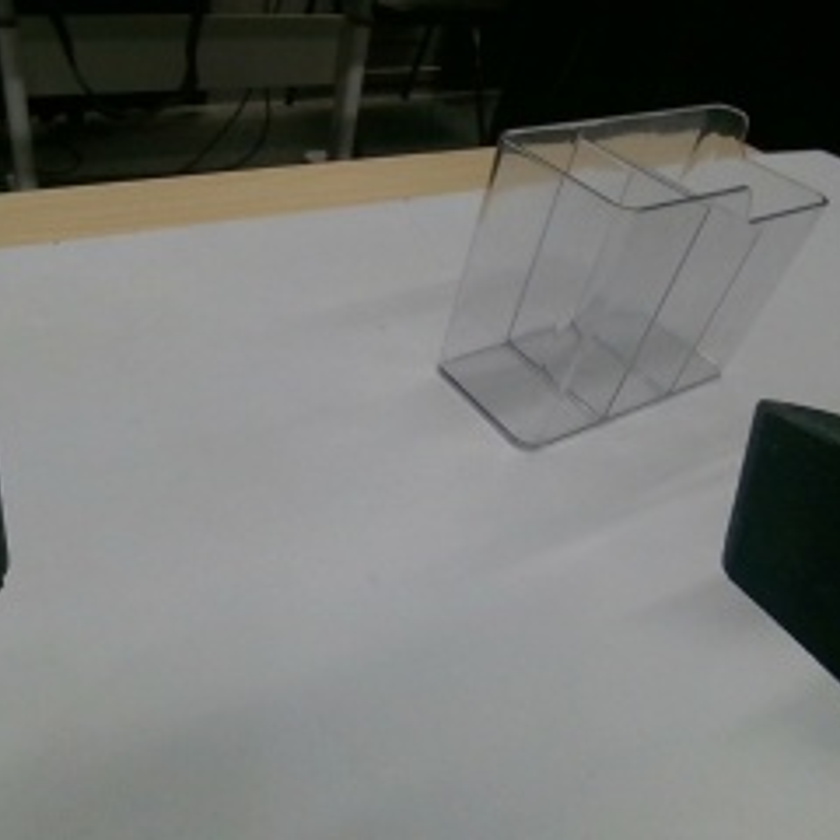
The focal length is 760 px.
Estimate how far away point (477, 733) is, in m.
0.206
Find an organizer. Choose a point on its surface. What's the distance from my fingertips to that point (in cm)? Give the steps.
Where the fingertips would meet: pixel (380, 470), depth: about 11.4 cm
Organizer: pixel (642, 229), depth: about 23.2 cm
Ahead = object depth - fingertip depth = 23.2 - 11.4 = 11.8 cm
Right of the fingertips: about 9.0 cm
Down from the fingertips: about -6.6 cm
Distance = sqrt(ahead^2 + right^2 + down^2) = sqrt(11.8^2 + 9.0^2 + (-6.6)^2) = 16.2 cm
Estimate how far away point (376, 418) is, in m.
0.297
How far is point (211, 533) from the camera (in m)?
0.246
